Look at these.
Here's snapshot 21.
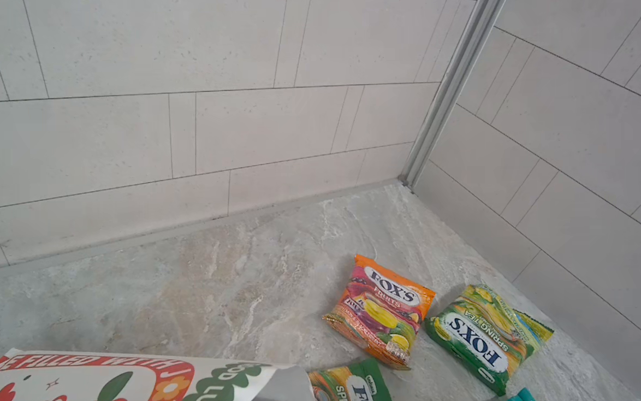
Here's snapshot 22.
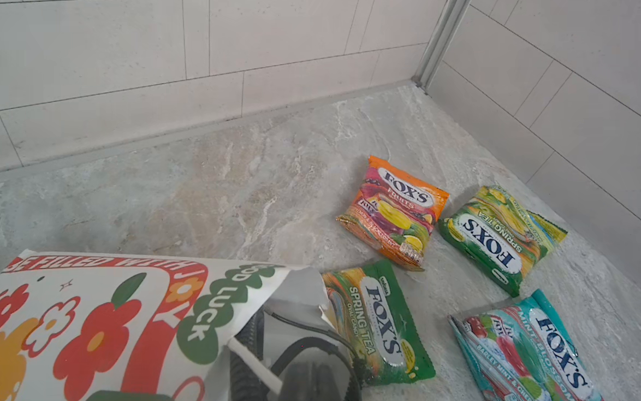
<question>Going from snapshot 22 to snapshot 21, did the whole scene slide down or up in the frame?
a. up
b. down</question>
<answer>b</answer>
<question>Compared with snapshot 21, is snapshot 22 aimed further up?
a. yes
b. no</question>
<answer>b</answer>
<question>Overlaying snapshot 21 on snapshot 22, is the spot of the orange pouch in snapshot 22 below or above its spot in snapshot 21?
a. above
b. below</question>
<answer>a</answer>
